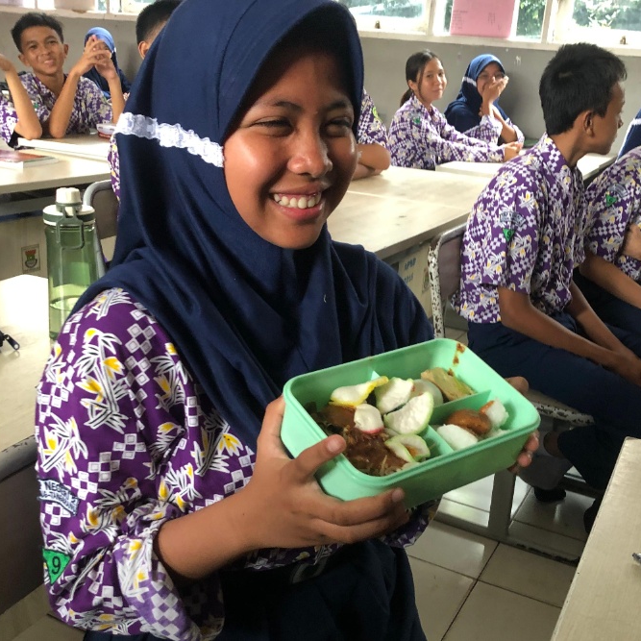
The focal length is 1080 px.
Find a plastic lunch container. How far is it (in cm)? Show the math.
Position in the image: (443, 456)
Endpoints: (282, 423), (539, 421)
Size in the image = √((539 - 282)² + (423 - 421)²) = 257 px
Physical size ≈ 26.9 cm
Distance from the camera = focal length × physical size / size in the image = 1080 × 26.9 / 257 = 113.0 cm
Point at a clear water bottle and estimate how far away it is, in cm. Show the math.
Position in the image: (69, 255)
Endpoints: (56, 337), (73, 187)
Size in the image = √((73 - 56)² + (337 - 187)²) = 151 px
Physical size ≈ 23.2 cm
Distance from the camera = focal length × physical size / size in the image = 1080 × 23.2 / 151 = 165.9 cm
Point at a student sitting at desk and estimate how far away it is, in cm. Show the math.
Position in the image: (548, 298)
Endpoints: (548, 63), (590, 525)
Size in the image = √((590 - 548)² + (525 - 63)²) = 464 px
Physical size ≈ 89.5 cm
Distance from the camera = focal length × physical size / size in the image = 1080 × 89.5 / 464 = 208.3 cm
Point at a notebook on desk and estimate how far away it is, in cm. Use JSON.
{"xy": [13, 159], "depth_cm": 274.2}
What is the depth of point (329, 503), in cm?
107.5
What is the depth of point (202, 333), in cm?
120.8
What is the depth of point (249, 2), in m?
1.197
